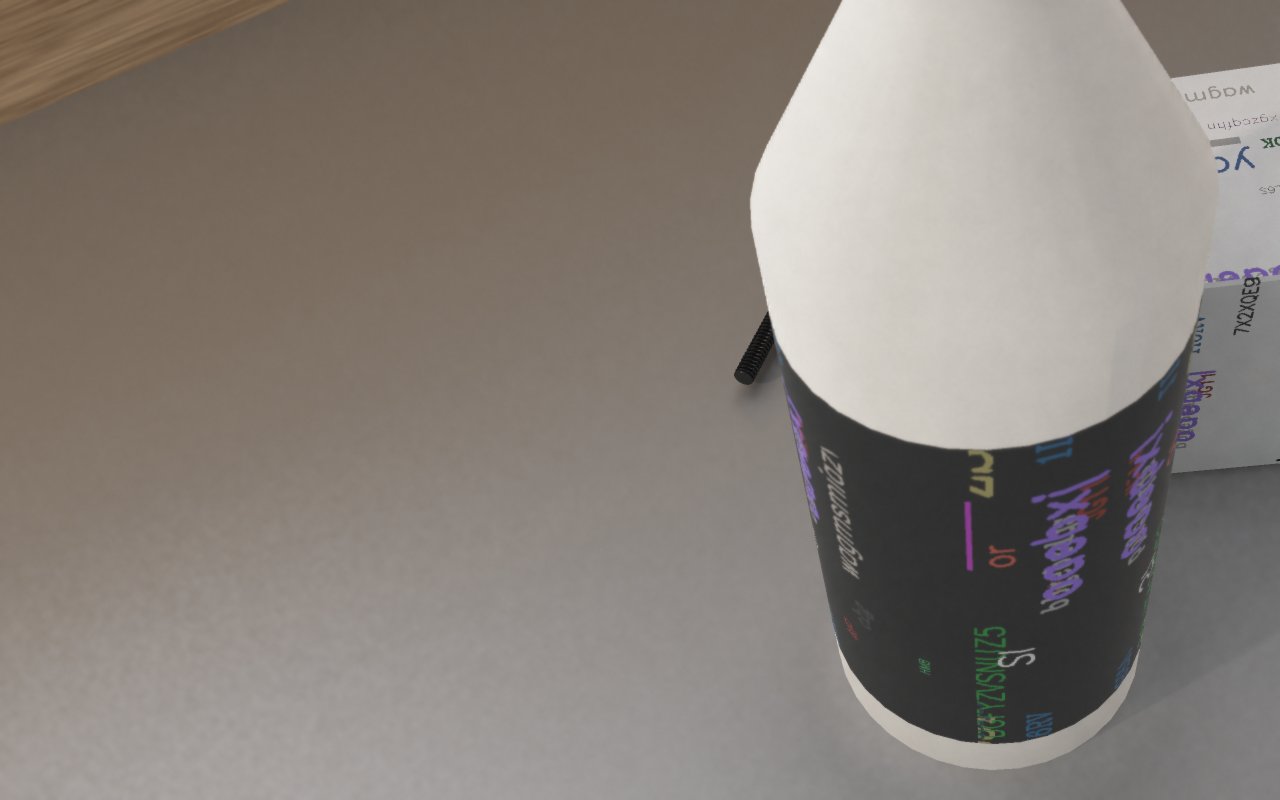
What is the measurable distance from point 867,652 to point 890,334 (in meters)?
0.115

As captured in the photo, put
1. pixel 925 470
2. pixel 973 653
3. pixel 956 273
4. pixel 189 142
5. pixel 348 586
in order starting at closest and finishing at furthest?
pixel 956 273 → pixel 925 470 → pixel 973 653 → pixel 348 586 → pixel 189 142

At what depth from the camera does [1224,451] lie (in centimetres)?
33.7

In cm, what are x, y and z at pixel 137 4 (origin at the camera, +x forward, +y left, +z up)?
(52.3, 18.8, 14.8)

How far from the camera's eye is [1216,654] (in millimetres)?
317

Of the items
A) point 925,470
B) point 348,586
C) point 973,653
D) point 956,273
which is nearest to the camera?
point 956,273

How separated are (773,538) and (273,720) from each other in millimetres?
136

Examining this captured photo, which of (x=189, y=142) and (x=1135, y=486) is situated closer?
(x=1135, y=486)

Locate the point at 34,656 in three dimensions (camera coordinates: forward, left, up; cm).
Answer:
(38.4, 16.7, -7.1)

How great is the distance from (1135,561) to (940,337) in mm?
89

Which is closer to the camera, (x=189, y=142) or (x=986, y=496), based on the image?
(x=986, y=496)

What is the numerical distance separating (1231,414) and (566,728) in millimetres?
174

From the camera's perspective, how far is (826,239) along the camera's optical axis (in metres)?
0.198

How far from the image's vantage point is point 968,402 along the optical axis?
202mm

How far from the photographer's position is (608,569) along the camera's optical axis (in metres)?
0.363

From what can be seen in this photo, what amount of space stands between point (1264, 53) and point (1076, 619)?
245 mm

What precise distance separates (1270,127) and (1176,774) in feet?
0.473

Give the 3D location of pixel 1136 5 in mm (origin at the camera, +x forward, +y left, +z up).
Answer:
(446, -159, 126)

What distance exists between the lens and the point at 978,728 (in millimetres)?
294

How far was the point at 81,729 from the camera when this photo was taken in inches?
14.45

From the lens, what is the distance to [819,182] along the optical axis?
0.646ft

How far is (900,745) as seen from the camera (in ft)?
1.047

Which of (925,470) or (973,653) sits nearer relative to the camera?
(925,470)
